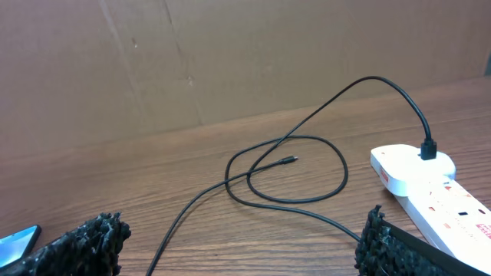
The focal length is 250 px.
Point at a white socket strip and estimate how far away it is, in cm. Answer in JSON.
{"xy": [449, 215], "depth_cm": 24.4}
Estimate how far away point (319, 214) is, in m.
0.312
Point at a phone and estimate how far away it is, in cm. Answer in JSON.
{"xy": [18, 242], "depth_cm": 37.4}
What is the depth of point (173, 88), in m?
0.611
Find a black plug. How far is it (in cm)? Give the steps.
Pixel: (428, 146)
Edge pixels: (428, 139), (428, 159)
Apparent span = 159 − 139 = 20 px
True span ≈ 2.2 cm
Depth = focal length × true span ÷ apparent span = 250 × 2.2 ÷ 20 = 27.5 cm
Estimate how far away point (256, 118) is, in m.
0.608
